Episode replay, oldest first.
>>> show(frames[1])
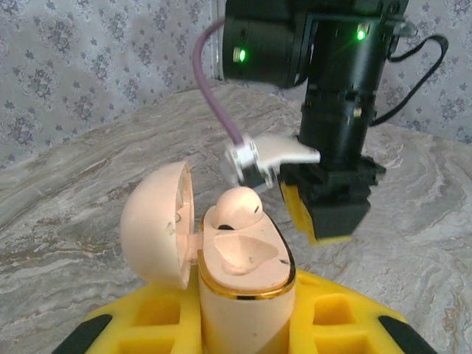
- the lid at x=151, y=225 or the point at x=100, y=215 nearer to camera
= lid at x=151, y=225
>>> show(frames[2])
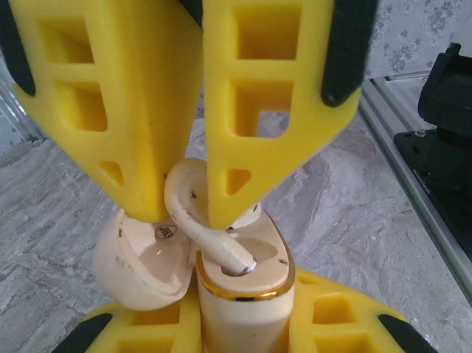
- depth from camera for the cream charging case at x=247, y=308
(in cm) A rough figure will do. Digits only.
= 5
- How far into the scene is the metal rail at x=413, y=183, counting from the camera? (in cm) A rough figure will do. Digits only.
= 35
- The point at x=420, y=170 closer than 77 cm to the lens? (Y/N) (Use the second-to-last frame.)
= Y
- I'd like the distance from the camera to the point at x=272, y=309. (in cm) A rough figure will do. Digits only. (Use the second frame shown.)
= 5
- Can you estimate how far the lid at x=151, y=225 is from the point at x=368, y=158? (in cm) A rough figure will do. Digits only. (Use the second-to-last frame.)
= 22
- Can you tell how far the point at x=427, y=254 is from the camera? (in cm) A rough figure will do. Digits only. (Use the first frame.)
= 34
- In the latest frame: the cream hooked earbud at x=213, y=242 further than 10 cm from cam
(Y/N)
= N
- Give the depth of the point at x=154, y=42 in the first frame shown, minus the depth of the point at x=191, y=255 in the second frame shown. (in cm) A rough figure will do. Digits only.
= 58
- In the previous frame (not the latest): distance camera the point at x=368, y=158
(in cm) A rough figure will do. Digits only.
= 24
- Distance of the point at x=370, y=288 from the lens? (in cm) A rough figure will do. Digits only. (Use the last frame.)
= 26
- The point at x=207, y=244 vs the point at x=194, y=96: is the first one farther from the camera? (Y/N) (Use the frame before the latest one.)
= N
